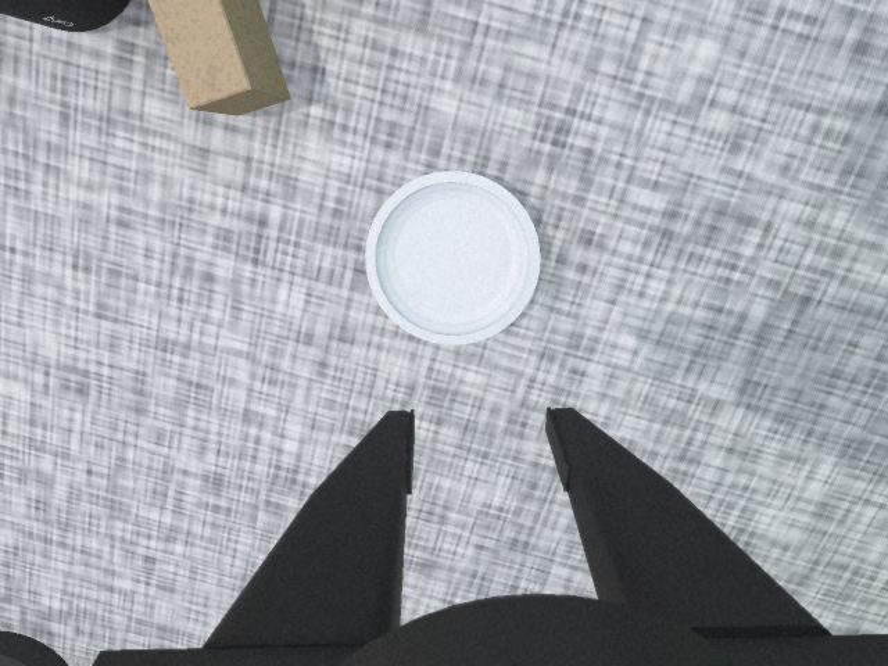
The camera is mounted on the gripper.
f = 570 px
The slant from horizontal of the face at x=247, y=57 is 89 degrees.
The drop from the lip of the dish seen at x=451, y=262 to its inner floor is 1.0 centimeters.
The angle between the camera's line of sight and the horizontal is 72 degrees.
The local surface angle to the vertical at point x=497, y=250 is 90 degrees.
